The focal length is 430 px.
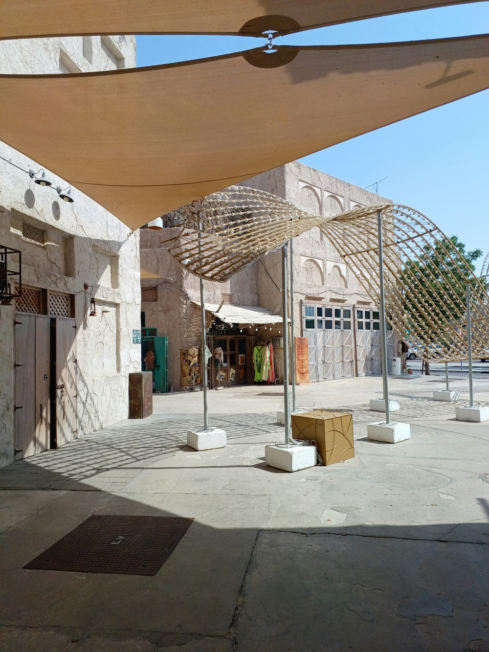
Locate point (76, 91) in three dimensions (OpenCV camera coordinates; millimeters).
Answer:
(-1211, -1688, 3129)

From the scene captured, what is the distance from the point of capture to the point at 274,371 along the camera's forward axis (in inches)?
642

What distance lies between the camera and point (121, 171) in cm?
443

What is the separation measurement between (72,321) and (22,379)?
1504mm

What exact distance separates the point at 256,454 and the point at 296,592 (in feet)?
10.1

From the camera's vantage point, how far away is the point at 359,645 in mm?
2004

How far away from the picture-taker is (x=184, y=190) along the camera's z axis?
4965mm

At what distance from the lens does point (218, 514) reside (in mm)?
3617

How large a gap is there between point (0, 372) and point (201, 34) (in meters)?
4.34

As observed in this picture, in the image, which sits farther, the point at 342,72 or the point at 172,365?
the point at 172,365

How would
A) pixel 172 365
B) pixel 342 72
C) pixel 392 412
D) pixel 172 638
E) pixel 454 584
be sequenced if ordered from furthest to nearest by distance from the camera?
1. pixel 172 365
2. pixel 392 412
3. pixel 342 72
4. pixel 454 584
5. pixel 172 638

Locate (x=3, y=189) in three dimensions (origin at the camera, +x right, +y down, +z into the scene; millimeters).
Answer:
(-2869, -1622, 5160)

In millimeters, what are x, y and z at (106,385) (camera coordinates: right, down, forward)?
(-2499, 1070, 7852)

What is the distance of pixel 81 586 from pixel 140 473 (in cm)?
225

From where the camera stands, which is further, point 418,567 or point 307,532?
point 307,532

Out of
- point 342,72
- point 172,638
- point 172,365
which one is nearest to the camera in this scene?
point 172,638

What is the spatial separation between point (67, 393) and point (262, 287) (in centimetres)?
1143

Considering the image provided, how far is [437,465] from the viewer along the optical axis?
189 inches

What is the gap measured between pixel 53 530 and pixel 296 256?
1437 centimetres

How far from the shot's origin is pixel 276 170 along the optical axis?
54.1 ft

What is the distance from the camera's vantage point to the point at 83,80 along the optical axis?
3.00 meters

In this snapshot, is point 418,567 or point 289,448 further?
point 289,448

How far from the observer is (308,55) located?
282 centimetres
